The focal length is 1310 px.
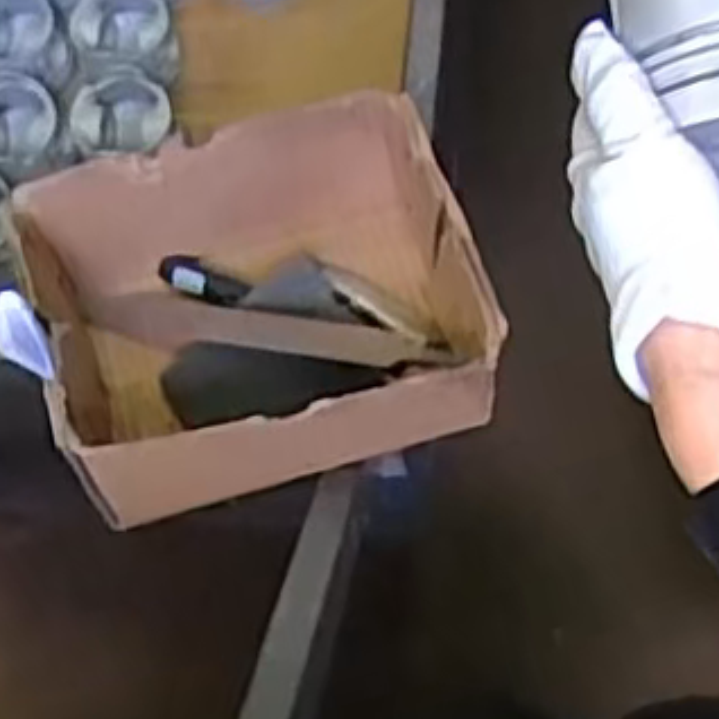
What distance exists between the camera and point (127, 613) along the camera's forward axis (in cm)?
137.1

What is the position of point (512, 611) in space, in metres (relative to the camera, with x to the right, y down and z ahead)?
(0.151, 0.250, 1.285)

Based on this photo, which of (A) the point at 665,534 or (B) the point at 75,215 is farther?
(A) the point at 665,534

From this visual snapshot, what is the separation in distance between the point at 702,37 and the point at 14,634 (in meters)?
1.098

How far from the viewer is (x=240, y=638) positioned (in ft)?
4.448

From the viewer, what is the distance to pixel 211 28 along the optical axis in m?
1.303

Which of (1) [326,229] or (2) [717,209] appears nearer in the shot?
(2) [717,209]

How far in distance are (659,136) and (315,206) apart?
12.15 inches

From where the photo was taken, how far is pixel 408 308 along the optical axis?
2.244 ft

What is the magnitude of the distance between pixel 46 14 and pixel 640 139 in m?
0.963

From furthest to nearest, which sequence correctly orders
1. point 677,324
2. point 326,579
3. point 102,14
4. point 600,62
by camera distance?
point 102,14
point 326,579
point 600,62
point 677,324

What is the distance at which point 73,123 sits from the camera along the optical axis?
122.7 centimetres

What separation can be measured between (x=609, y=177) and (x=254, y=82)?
3.161 feet

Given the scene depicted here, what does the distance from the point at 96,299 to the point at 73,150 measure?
0.542 meters

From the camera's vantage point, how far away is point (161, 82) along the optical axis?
1244mm

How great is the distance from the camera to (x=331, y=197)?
0.710m

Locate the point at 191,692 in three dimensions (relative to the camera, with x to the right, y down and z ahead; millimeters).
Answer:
(-167, 334, 1321)

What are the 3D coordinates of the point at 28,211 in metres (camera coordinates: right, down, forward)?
(-0.160, -0.072, 0.661)

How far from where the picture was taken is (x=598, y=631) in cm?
127.0

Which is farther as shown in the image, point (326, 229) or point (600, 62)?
point (326, 229)

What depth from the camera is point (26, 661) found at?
1337 millimetres

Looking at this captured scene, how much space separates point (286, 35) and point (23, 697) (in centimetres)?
70.6

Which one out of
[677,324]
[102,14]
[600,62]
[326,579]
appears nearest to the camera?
[677,324]
